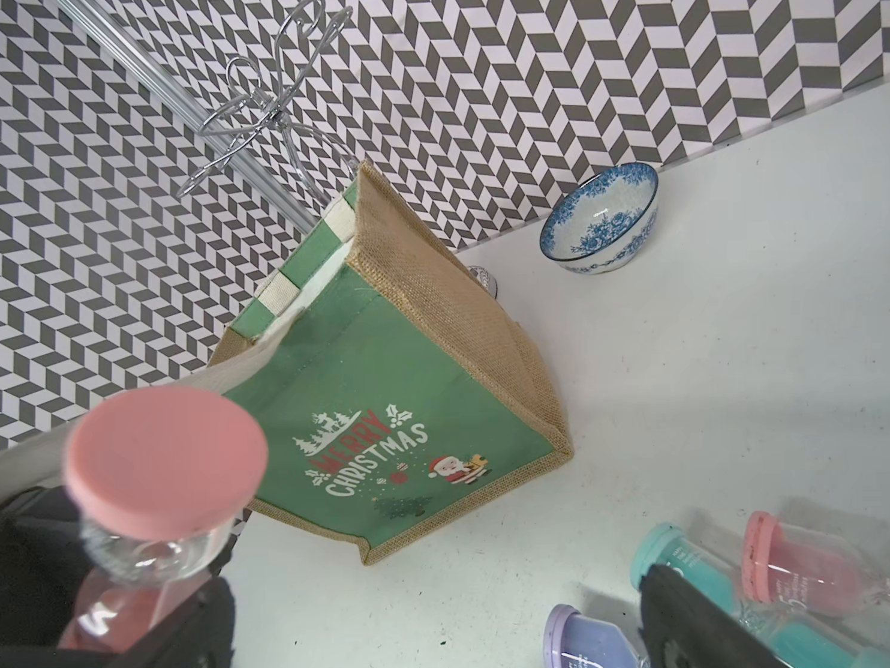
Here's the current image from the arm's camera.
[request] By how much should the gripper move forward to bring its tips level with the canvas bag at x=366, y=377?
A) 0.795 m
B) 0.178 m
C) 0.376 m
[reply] B
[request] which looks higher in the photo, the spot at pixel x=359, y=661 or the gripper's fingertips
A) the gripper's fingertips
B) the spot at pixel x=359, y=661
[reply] A
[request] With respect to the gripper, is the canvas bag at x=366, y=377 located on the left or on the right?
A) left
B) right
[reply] A
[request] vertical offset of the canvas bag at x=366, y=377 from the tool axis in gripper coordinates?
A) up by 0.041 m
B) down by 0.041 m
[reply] B
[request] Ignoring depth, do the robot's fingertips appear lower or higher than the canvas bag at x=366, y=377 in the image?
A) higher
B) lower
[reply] B
